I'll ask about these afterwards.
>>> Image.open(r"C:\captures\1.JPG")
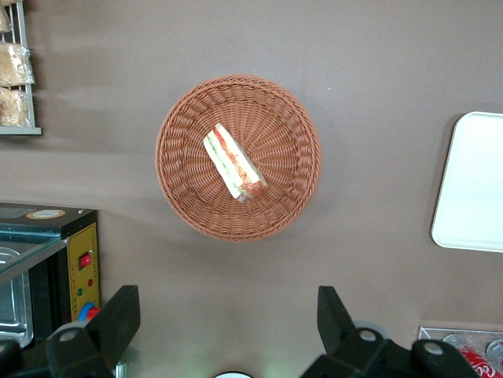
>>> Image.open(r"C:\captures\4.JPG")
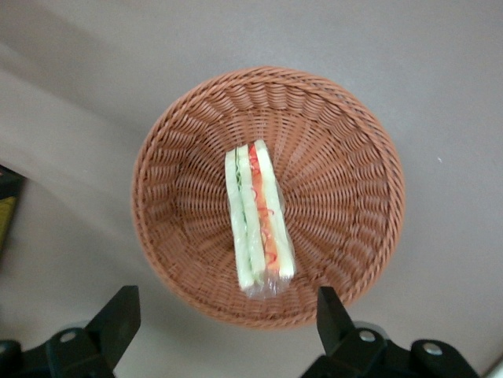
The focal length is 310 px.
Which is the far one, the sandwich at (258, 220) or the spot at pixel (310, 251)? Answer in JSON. {"estimate": "spot at pixel (310, 251)"}
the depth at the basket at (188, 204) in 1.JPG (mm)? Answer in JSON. {"estimate_mm": 579}
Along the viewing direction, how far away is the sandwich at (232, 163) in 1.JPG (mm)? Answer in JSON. {"estimate_mm": 497}
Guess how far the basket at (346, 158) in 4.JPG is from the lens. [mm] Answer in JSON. {"estimate_mm": 355}
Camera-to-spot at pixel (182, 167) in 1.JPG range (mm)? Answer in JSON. {"estimate_mm": 587}
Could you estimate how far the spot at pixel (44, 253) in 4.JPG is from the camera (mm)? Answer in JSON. {"estimate_mm": 418}
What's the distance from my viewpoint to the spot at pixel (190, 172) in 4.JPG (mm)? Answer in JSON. {"estimate_mm": 367}
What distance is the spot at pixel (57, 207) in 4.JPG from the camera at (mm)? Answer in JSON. {"estimate_mm": 400}
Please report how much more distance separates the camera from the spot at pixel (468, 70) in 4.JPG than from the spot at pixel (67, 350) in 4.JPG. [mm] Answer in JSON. {"estimate_mm": 232}
